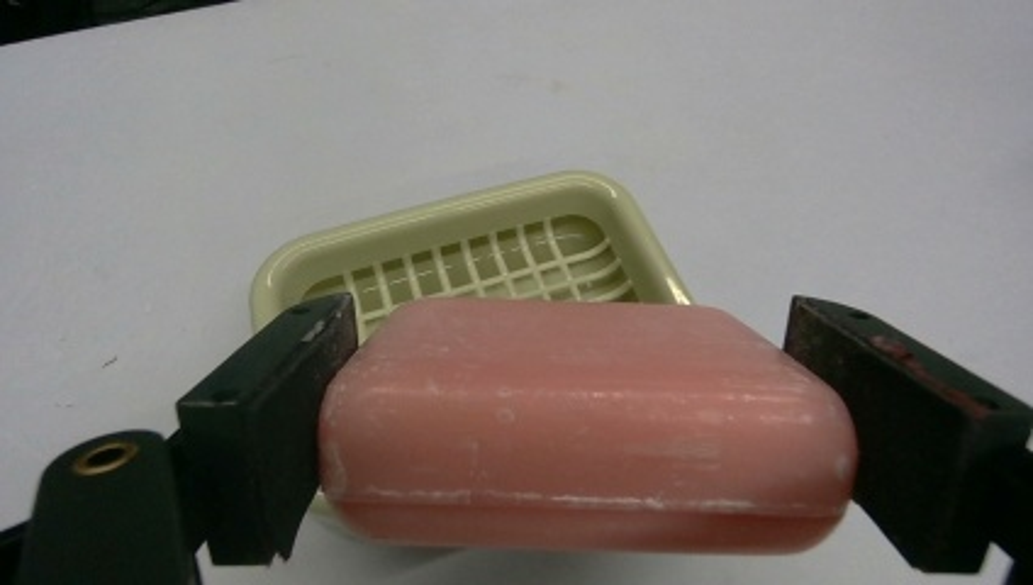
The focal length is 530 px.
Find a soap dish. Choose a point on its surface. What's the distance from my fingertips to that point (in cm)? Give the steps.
Where the fingertips would meet: pixel (564, 323), depth ≈ 11.2 cm
Soap dish: pixel (546, 237), depth ≈ 18.0 cm
Ahead = object depth − fingertip depth = 18.0 − 11.2 = 6.8 cm
Right of the fingertips ≈ 0.0 cm
Down from the fingertips ≈ -2.5 cm
Straight-line distance = √(ahead² + right² + down²) = √(6.8² + 0.0² + (-2.5)²) = 7.2 cm
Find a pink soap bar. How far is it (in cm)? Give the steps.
Position in the image: (539, 425)
Edge pixels: (322, 419), (851, 432)
Size in the image = √((851 − 322)² + (432 − 419)²) = 529 px
True size ≈ 7.1 cm
Distance = focal length × true size ÷ size in the image = 530 × 7.1 ÷ 529 = 7.1 cm
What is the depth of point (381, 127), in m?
0.229
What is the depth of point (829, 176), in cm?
22.4
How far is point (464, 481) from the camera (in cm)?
6.8
